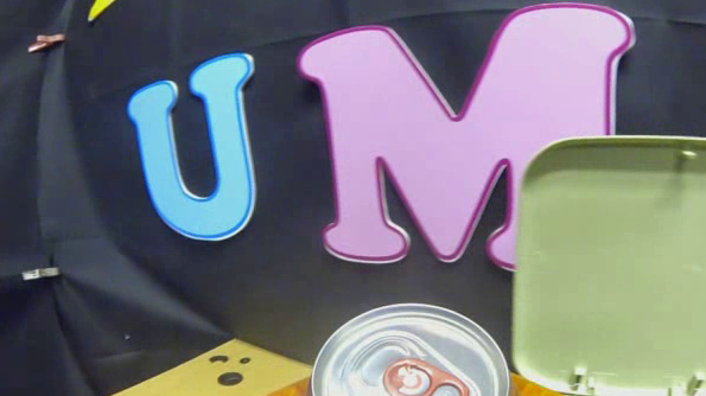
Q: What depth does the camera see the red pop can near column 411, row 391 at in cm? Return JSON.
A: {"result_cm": 8.7}
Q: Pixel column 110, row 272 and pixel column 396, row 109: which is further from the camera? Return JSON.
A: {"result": "pixel column 110, row 272"}
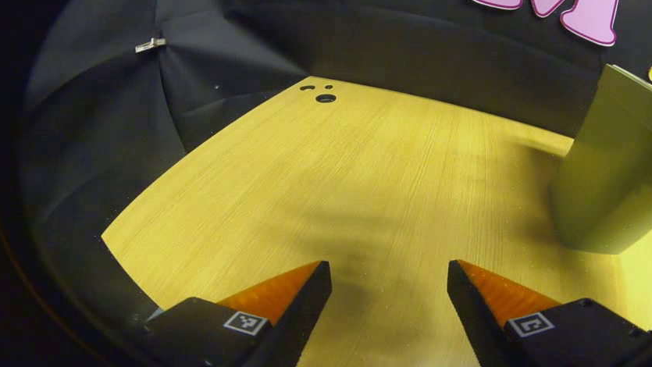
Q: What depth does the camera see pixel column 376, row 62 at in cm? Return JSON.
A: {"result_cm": 55.3}
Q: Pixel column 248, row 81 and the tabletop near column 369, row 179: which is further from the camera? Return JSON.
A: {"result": "pixel column 248, row 81"}
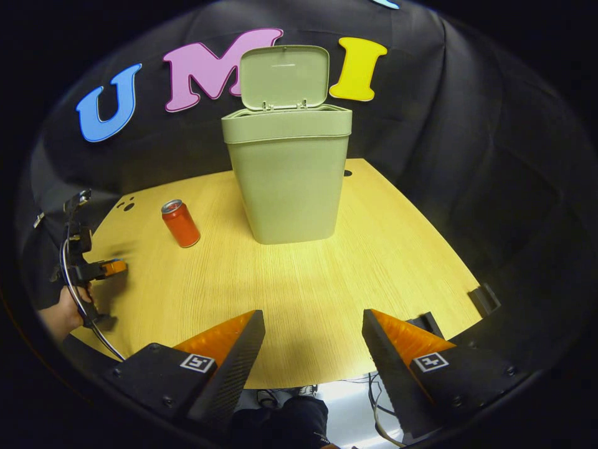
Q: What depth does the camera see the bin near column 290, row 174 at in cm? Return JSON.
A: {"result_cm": 31.5}
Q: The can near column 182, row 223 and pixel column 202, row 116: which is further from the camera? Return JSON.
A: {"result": "pixel column 202, row 116"}
